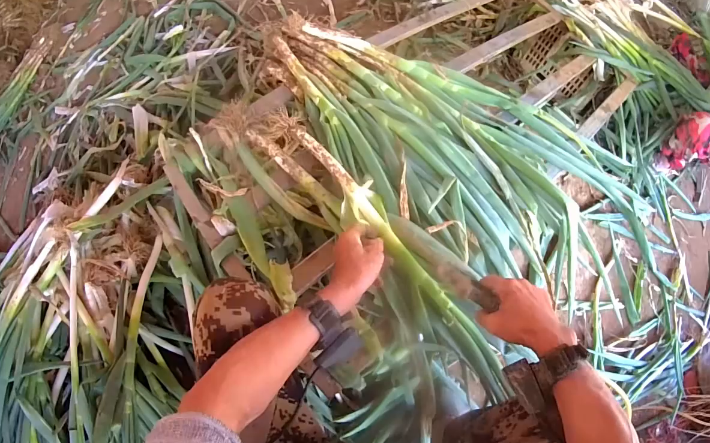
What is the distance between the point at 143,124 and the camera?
978 mm

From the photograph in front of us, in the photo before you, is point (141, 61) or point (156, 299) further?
point (141, 61)

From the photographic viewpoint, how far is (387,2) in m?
1.338

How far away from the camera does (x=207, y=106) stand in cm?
109.1

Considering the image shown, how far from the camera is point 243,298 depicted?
1.418ft

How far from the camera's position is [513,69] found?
4.116 ft

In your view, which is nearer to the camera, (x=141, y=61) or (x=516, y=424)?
(x=516, y=424)

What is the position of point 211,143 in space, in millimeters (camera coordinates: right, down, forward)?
(-295, -158, 699)

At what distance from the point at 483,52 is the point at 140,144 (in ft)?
3.271

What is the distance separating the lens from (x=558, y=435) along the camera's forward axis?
13.23 inches

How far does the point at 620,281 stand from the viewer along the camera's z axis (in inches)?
36.50

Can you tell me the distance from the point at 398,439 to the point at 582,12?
146.3cm

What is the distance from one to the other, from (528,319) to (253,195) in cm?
50.6

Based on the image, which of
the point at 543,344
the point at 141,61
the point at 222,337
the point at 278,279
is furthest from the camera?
the point at 141,61

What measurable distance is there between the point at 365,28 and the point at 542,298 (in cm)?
118.6

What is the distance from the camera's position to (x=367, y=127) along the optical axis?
68.6 cm

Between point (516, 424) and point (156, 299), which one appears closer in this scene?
point (516, 424)

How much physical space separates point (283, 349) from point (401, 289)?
0.780 feet

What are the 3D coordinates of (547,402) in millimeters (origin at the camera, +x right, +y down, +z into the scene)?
(222, 218, 355)

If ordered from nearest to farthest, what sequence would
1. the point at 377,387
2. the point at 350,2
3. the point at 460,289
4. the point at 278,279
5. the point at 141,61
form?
the point at 460,289 → the point at 278,279 → the point at 377,387 → the point at 141,61 → the point at 350,2

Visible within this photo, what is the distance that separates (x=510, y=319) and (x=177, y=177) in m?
0.624

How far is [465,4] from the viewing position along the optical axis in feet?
2.946

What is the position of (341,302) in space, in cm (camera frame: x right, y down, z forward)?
(-1.9, 10.2, 45.8)
